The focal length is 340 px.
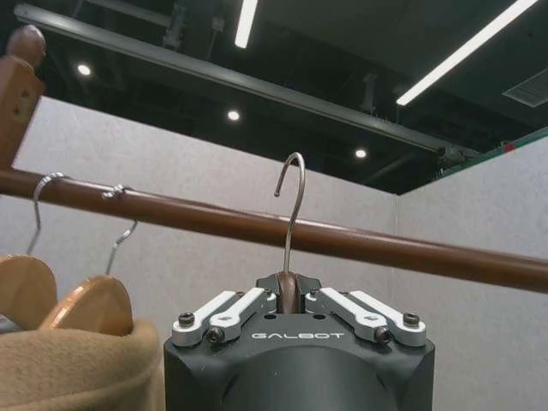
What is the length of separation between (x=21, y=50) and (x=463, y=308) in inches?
67.79

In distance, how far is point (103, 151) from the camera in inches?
73.02

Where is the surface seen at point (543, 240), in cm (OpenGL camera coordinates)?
(101.7, -12.1, -123.4)

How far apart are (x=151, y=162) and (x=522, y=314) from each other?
188.0cm

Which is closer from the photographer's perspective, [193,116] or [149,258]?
[149,258]

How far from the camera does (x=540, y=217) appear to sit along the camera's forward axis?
1265 mm

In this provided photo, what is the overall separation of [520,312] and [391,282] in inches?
29.07

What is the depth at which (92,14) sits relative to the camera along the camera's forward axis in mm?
3678

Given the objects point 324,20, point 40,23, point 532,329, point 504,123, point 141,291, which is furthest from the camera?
point 504,123

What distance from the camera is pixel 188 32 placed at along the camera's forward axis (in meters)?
3.698

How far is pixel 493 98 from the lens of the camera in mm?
3246

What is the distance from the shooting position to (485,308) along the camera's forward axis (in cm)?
139.4

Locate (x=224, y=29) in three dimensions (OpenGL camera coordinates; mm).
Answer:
(-485, 1915, -3571)

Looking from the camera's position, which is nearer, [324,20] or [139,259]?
[139,259]

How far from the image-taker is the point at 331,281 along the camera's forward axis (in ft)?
5.977

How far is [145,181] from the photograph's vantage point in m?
1.885

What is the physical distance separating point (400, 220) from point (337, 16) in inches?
68.04
